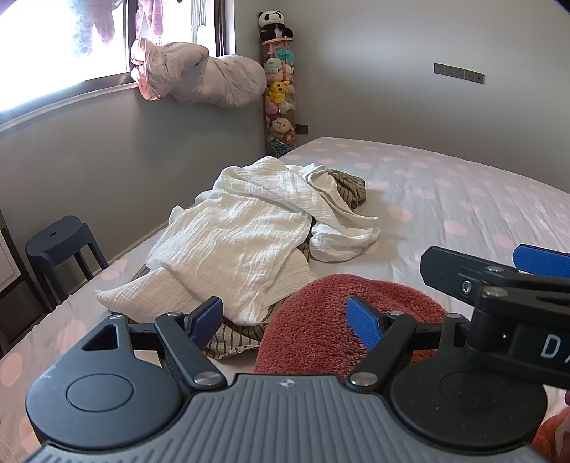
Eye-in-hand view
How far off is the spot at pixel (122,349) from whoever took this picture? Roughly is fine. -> 7 cm
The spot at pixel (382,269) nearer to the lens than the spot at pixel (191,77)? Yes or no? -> yes
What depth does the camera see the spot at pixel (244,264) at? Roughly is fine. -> 40 cm
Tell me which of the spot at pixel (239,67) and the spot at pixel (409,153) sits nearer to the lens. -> the spot at pixel (409,153)
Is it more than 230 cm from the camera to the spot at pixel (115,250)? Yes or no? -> no
